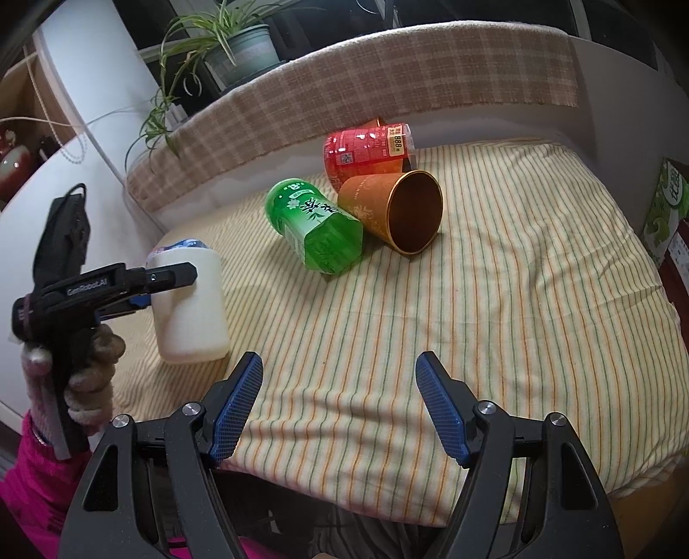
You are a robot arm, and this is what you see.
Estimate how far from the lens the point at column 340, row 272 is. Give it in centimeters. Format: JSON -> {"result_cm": 24.9}
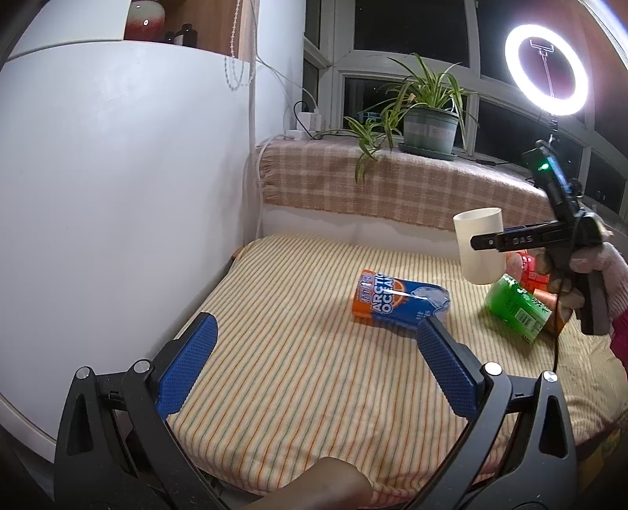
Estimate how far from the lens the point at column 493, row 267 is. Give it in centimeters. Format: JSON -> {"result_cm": 25.3}
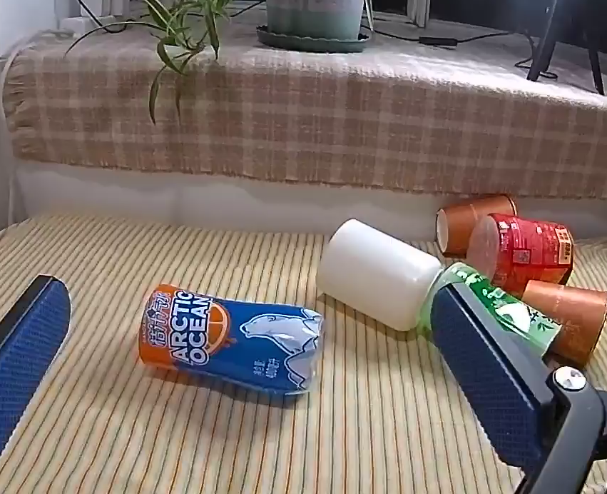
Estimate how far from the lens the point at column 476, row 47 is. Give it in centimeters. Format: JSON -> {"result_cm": 69.9}
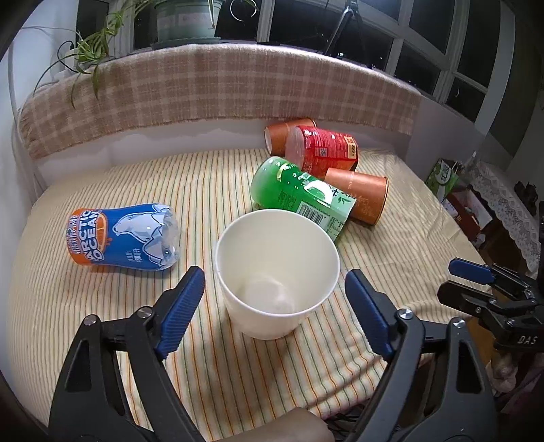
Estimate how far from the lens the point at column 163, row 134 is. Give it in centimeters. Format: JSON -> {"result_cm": 31.7}
